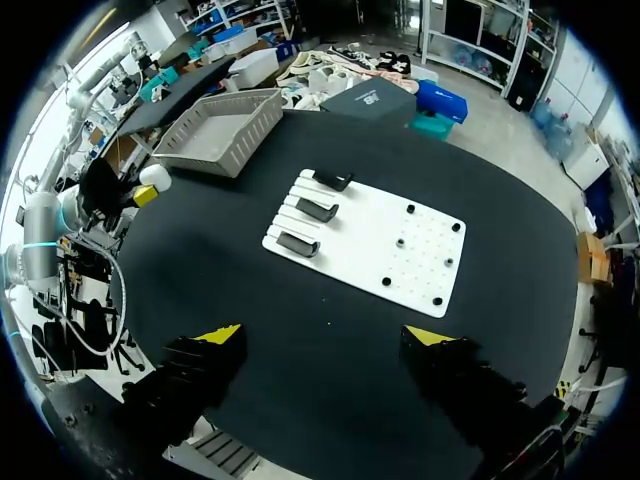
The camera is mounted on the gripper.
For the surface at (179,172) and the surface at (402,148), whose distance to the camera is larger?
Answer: That's the surface at (179,172).
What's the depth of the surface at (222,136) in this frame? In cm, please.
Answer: 46.7 cm from the camera.
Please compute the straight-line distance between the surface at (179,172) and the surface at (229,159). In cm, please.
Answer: Roughly 24.3 cm in a straight line.
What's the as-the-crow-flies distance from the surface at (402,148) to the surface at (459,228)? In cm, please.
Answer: They're about 19.5 cm apart.
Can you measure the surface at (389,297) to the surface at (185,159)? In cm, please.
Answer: It's about 48.9 cm.
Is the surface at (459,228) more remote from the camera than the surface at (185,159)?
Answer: No.
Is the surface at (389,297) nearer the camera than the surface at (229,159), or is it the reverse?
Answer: It looks like the surface at (389,297) is nearer.
